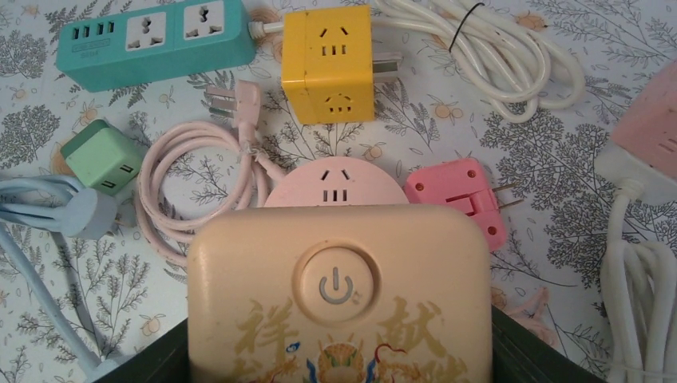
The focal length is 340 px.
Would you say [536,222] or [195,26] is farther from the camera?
[195,26]

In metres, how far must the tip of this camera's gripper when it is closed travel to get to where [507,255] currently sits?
0.173

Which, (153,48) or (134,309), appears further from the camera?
(153,48)

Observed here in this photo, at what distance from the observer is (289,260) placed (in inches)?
2.42

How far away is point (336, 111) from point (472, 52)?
10.9 cm

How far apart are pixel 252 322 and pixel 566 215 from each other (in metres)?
0.241

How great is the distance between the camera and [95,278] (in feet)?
0.842

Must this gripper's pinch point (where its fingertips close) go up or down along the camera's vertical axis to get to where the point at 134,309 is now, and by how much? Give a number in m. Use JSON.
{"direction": "down", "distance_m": 0.050}

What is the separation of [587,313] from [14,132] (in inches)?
18.63

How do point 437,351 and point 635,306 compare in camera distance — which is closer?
point 437,351

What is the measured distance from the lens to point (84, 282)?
10.12 inches

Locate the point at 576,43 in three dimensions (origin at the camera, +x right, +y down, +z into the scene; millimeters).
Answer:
(185, -119, 266)

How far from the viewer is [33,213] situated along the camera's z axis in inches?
10.15

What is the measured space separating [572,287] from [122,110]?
373mm

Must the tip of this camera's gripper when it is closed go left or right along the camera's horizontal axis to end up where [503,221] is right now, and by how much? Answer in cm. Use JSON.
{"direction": "right", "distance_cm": 10.4}

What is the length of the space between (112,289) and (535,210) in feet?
1.017

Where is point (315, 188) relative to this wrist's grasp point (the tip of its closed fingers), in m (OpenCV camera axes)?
(-0.018, -0.038, 0.130)

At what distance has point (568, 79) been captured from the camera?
0.230 metres

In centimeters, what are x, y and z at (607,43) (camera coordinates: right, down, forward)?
(20.8, -11.7, 26.3)

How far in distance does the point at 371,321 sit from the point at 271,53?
0.283 m

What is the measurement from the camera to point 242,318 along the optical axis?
2.43 inches

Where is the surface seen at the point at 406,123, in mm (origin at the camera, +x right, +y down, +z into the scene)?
(51, -55, 264)

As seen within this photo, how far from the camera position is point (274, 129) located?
0.275 metres

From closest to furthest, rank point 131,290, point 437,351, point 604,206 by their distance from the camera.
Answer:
point 437,351, point 604,206, point 131,290

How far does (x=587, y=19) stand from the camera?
271mm

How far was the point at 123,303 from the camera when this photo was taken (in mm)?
249

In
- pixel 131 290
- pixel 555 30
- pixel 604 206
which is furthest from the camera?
pixel 555 30
